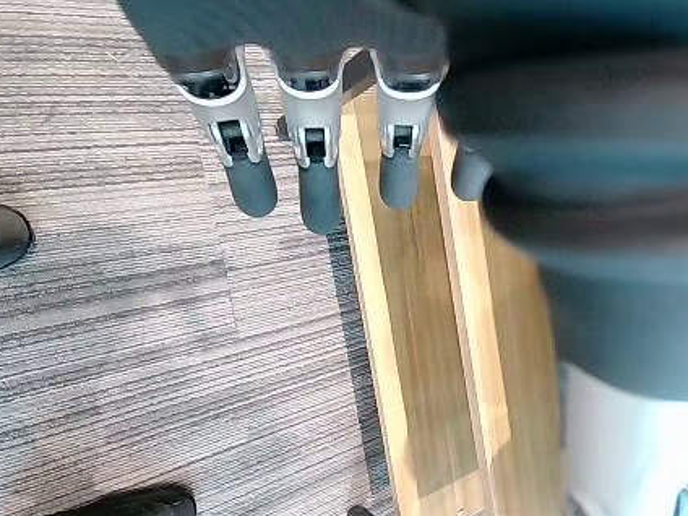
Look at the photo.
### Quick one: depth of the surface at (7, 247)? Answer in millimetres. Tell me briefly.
Looks like 460 mm.

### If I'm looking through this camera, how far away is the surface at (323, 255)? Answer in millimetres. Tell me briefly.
Approximately 637 mm.

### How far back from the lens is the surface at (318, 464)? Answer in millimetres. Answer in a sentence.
The depth is 626 mm.

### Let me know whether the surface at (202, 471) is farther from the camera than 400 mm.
Yes

